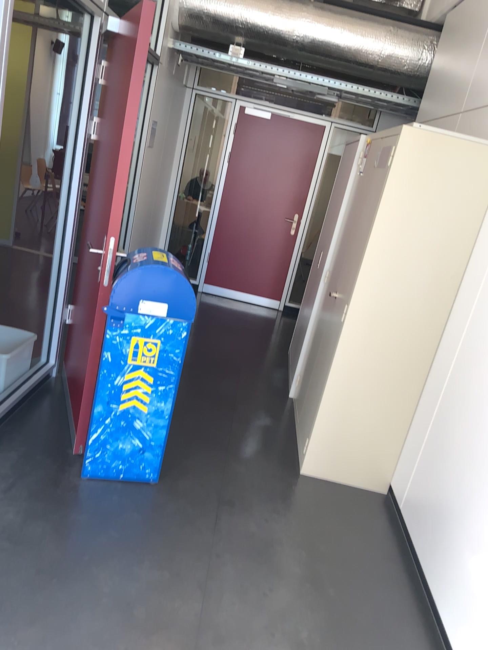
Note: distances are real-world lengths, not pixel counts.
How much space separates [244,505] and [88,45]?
2.53 meters

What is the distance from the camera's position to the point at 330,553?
8.07ft

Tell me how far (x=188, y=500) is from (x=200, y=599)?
596 mm

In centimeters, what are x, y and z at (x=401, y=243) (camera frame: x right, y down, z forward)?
(77, -39, 269)

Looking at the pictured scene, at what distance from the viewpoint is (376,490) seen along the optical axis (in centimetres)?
306

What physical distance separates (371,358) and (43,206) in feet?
6.62

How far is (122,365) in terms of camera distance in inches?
95.9

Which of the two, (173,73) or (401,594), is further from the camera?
(173,73)

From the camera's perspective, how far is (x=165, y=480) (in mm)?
2711

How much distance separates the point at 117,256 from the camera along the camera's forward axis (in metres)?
2.43

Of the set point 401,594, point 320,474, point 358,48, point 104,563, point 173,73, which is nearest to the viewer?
point 104,563

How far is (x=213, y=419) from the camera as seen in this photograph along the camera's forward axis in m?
3.44

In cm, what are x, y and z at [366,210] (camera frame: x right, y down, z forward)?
(63, -59, 283)

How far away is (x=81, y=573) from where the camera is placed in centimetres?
204

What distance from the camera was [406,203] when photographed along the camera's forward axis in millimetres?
2623

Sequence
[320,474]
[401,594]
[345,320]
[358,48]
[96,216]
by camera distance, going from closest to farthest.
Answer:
[401,594], [96,216], [345,320], [320,474], [358,48]

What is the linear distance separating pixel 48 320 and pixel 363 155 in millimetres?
2129

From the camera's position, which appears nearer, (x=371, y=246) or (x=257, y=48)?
(x=371, y=246)

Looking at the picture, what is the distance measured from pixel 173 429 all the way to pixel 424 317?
1.56m

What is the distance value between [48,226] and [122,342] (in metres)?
1.18

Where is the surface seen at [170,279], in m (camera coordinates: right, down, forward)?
(-0.33, -0.19, 2.37)

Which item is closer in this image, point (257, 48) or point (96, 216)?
point (96, 216)

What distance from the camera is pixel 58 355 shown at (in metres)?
3.43
